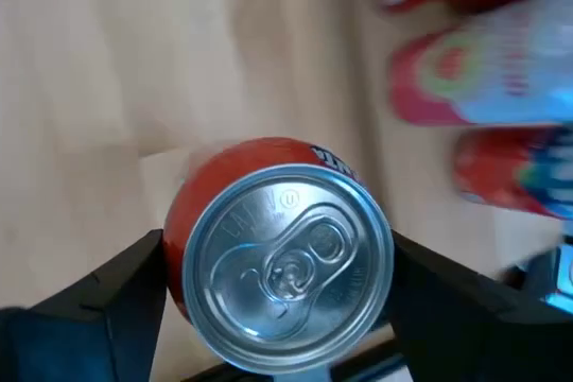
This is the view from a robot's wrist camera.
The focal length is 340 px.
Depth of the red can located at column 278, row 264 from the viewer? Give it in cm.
About 8.3 cm.
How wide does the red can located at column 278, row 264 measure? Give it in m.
0.052 m, roughly.
